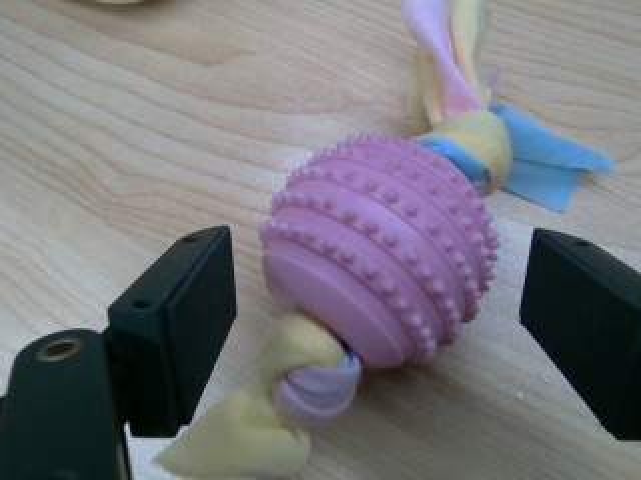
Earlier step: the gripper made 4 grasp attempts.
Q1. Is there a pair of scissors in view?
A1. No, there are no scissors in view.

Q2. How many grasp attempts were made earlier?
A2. The gripper made 4 grasp attempts.

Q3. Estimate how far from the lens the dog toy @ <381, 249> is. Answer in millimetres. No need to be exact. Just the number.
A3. 88

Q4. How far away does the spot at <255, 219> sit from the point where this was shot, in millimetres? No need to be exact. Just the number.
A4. 150

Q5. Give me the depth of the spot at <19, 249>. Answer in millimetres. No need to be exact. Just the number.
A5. 153

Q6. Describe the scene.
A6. A pinkish-purple rubber ball with rows of small bumps lies on a light wood-grain surface, with knotted yellow, purple and blue fabric strips at two ends. Black gripper fingers sit on either side of it. A small part of a pale object shows at the top left edge.

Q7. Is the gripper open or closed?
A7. It is open.

